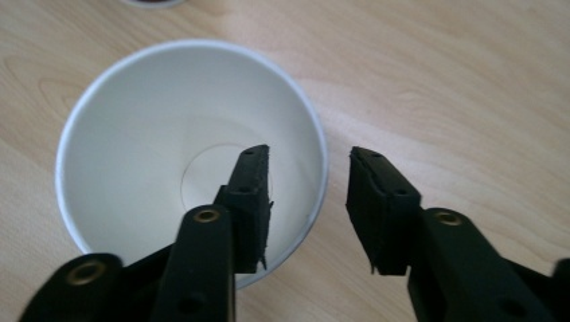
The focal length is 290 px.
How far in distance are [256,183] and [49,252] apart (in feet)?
0.616

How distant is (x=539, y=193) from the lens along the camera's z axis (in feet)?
0.729

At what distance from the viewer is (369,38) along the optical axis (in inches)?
9.29

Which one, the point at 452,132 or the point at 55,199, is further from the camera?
the point at 452,132

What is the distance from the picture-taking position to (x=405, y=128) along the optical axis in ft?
0.734

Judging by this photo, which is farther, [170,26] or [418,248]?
[170,26]

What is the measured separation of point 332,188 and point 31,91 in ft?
0.740

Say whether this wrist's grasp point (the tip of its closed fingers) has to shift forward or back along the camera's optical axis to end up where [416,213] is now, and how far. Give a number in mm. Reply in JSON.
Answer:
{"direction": "back", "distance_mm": 38}

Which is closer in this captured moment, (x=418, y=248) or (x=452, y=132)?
(x=418, y=248)

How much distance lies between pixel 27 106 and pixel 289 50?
0.192 m

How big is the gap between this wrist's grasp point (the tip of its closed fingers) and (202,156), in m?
0.113

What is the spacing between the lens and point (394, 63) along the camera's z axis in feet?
0.766

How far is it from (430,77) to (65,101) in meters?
0.277

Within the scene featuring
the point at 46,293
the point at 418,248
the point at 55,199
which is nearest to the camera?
the point at 46,293

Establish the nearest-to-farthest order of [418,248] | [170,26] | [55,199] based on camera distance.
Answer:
1. [418,248]
2. [55,199]
3. [170,26]

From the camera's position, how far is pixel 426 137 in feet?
0.734

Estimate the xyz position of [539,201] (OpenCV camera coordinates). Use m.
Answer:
(0.195, 0.031, 0.221)

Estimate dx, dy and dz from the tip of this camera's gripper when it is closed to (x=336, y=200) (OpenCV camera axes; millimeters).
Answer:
(29, 22, 98)

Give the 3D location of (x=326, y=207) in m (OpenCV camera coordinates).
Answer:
(0.030, 0.033, 0.209)

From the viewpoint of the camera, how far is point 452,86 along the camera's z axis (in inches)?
9.20

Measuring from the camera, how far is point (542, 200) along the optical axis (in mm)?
221

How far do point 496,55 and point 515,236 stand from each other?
0.484ft

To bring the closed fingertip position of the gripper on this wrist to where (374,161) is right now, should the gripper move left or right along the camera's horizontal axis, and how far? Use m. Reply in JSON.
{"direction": "right", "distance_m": 0.020}

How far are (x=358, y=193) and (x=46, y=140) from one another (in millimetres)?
218

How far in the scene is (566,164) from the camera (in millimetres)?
228

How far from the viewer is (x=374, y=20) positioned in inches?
9.43

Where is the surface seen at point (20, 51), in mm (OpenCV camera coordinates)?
(-191, -79, 211)
